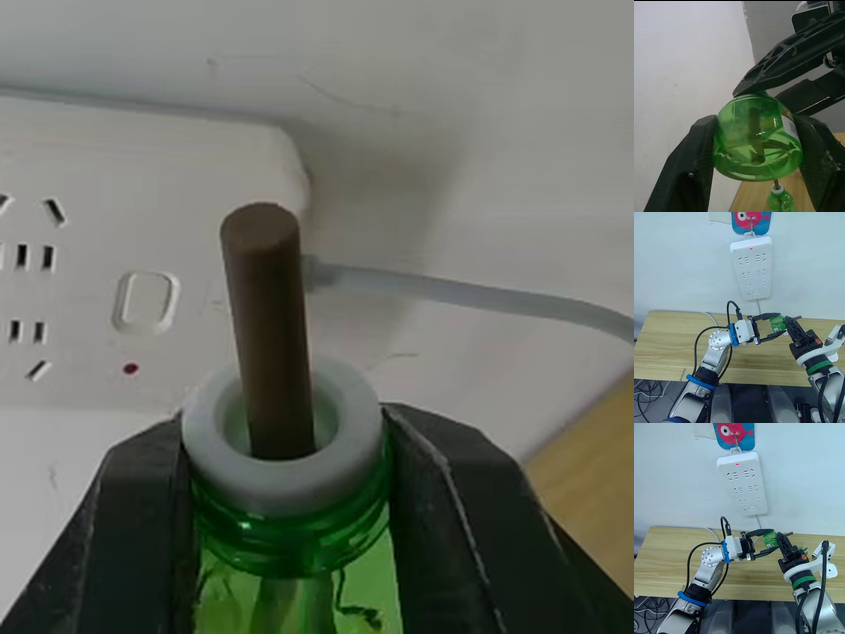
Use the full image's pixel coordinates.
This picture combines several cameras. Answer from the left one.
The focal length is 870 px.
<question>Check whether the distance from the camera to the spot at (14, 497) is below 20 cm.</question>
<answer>No.</answer>
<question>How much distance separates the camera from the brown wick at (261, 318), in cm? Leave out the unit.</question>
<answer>8.1</answer>
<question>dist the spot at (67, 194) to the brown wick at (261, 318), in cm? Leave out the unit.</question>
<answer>12.1</answer>
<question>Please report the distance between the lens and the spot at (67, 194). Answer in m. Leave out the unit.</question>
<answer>0.188</answer>
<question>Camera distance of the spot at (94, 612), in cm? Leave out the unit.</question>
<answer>6.4</answer>
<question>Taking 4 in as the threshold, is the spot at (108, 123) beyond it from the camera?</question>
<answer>Yes.</answer>
